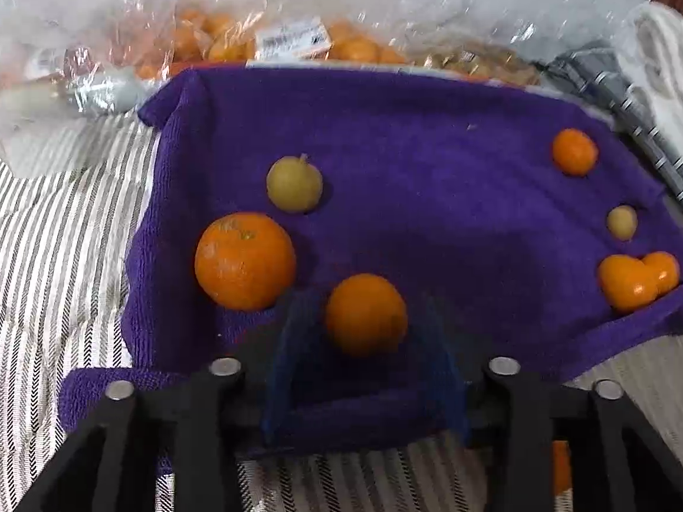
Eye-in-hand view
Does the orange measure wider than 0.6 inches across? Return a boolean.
True
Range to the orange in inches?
Estimated at 4.4 inches.
